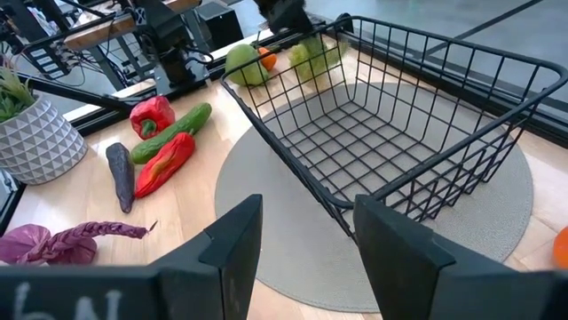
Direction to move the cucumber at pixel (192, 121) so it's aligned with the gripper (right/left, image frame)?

right

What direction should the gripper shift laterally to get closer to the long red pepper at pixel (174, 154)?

left

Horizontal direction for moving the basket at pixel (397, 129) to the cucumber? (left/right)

left

